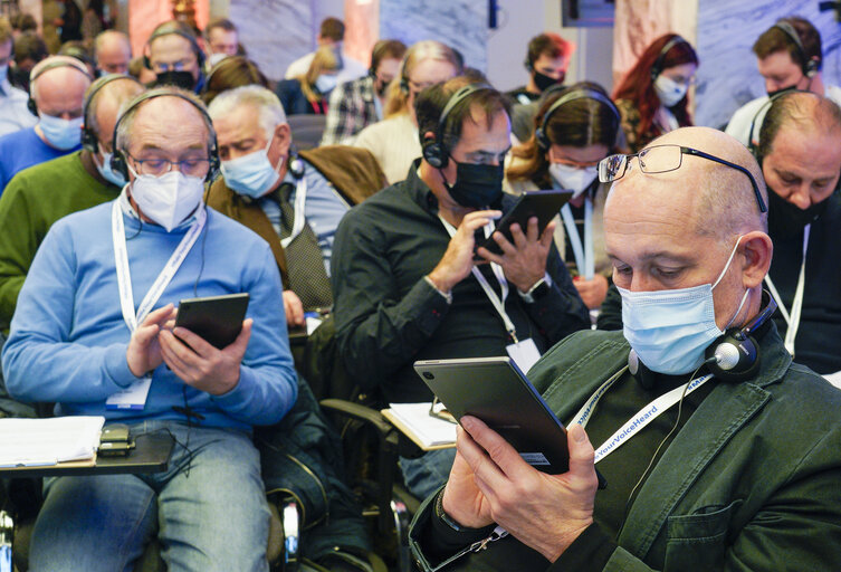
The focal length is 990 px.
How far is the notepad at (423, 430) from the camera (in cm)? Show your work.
Edge pixels: (386, 420), (455, 421)
Real span ~ 19.7 cm
Apparent span = sqrt((455 - 386)**2 + (421 - 420)**2) = 69 px
Distance = focal length * real span / apparent span = 990 * 19.7 / 69 = 282.7 cm
